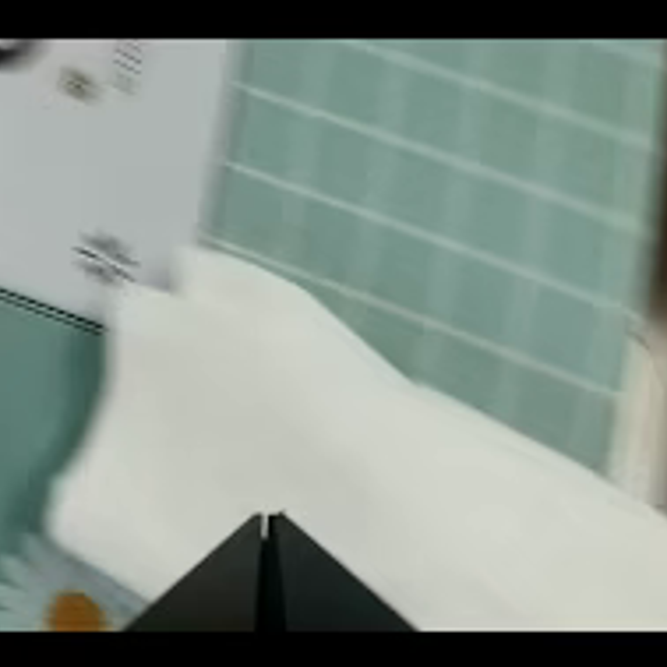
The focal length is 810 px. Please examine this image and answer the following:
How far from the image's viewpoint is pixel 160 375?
43.9 centimetres

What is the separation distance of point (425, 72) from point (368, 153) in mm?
66

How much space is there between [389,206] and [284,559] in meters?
0.37

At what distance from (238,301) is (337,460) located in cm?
10.5

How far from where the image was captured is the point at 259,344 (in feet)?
1.48

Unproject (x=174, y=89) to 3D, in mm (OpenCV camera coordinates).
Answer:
(-94, -144, 481)

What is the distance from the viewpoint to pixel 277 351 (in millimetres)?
451

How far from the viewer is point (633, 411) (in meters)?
0.51

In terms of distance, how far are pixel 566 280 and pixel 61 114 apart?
1.050ft

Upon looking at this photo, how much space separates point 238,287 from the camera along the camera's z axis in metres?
0.46

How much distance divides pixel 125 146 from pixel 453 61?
21.8cm

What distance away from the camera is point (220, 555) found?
0.16m

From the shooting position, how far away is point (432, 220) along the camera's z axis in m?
0.51

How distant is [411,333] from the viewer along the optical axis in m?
0.50

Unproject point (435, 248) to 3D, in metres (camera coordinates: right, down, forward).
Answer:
(0.062, -0.052, 0.510)

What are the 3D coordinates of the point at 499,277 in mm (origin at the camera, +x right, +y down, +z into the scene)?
(101, -34, 513)

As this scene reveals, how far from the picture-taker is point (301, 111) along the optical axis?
1.687 ft

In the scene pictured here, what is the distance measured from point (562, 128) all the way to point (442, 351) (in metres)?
0.17
